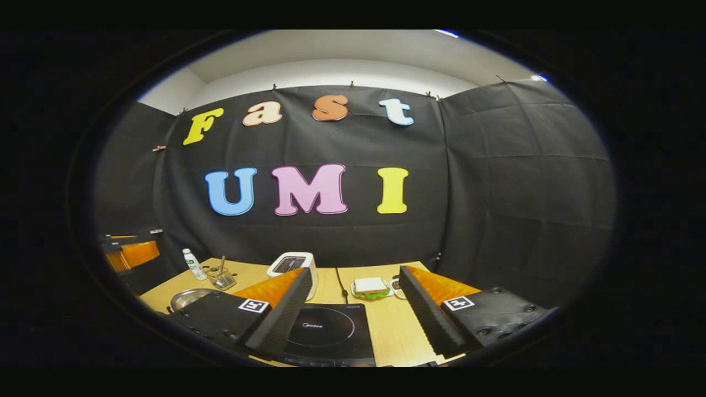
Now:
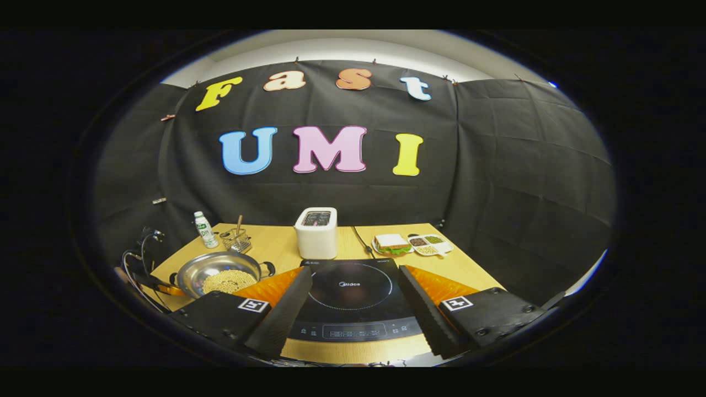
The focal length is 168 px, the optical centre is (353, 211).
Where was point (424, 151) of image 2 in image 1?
[411, 184]
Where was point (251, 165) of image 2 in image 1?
[235, 207]
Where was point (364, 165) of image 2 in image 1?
[346, 206]
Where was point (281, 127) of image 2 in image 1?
[260, 167]
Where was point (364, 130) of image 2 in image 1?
[342, 168]
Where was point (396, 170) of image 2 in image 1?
[380, 208]
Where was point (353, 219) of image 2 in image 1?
[338, 259]
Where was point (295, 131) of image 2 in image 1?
[274, 172]
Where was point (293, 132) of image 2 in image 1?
[272, 173]
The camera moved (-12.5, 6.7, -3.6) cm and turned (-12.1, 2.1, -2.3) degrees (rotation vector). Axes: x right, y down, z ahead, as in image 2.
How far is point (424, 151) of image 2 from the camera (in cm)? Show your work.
Match in image 1: (411, 184)
Lens distortion: too large to triangulate
Estimated depth ≈ 85.8 cm
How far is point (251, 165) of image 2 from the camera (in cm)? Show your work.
Match in image 1: (235, 207)
Lens distortion: too large to triangulate
Estimated depth ≈ 73.7 cm
